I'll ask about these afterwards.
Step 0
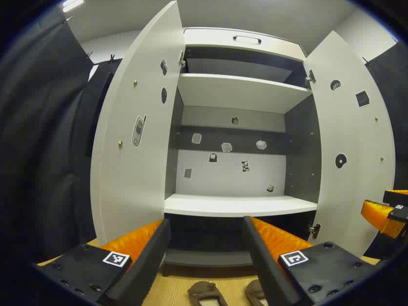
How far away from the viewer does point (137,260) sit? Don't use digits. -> Seven centimetres
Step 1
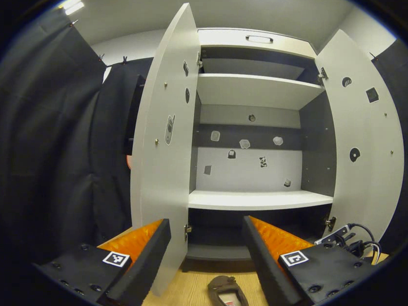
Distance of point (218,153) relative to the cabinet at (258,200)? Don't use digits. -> Thirty-four centimetres
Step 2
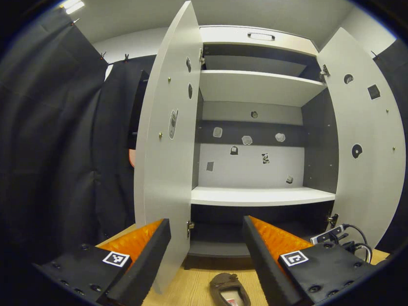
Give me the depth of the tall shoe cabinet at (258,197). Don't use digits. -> Forty-nine centimetres
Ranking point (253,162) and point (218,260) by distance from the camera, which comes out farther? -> Point (253,162)
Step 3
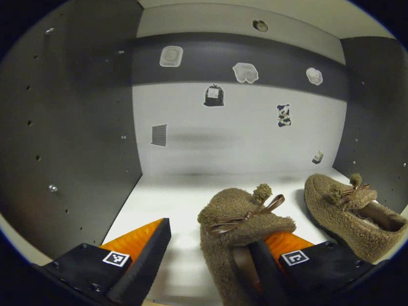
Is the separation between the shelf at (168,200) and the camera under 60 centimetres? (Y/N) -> Y
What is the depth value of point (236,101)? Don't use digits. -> Thirty centimetres
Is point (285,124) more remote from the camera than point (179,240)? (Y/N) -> Y
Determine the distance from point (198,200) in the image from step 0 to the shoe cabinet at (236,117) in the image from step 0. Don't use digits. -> Forty-eight centimetres
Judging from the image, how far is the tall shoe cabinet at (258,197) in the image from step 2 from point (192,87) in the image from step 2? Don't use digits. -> Forty-five centimetres
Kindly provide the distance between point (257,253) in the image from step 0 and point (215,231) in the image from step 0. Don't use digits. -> Sixty-five centimetres
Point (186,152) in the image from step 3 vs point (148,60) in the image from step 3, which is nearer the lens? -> Point (148,60) in the image from step 3
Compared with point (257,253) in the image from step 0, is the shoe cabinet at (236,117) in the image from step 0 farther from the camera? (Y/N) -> Y
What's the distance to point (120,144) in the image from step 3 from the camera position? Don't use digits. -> Twenty-six centimetres
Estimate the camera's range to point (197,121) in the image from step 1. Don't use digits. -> Seventy centimetres
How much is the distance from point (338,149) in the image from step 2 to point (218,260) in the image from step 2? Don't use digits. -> Seventy centimetres
